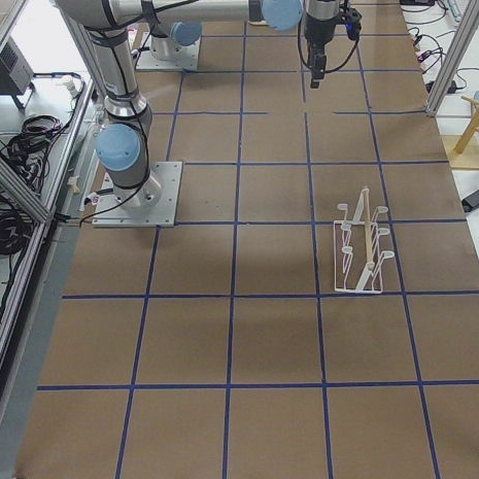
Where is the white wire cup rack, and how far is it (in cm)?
(358, 258), 110.9 cm
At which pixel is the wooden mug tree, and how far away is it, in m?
(464, 150), 1.397 m
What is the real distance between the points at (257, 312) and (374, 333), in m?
0.317
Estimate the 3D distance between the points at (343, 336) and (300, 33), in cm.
74.9
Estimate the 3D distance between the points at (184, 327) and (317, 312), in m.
0.361
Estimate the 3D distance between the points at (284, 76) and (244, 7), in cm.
85.1
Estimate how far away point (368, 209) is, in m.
0.991
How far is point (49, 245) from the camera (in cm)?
205.7
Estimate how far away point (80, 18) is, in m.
0.718
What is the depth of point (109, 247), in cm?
114.0
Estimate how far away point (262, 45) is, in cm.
162.5
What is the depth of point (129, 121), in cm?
107.8
